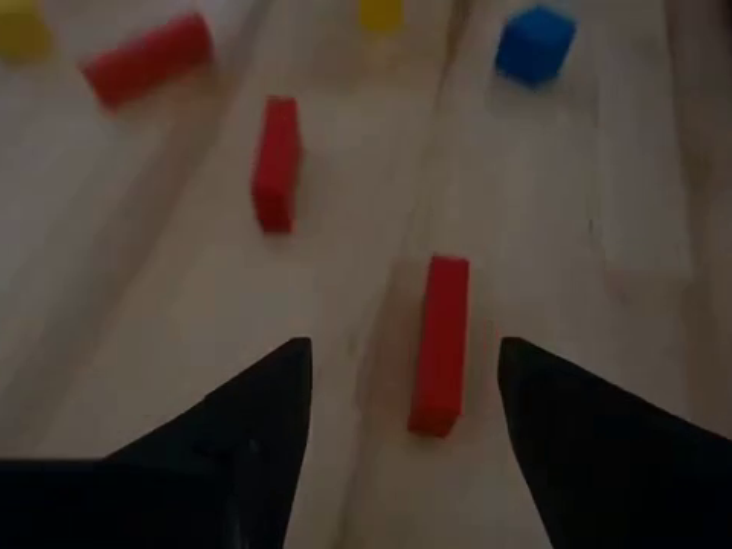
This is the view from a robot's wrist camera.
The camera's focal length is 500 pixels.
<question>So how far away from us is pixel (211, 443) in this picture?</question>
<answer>It's about 0.062 metres away.</answer>
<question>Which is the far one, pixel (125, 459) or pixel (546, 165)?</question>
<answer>That's pixel (546, 165).</answer>
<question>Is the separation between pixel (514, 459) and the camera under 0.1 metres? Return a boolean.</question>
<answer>False</answer>
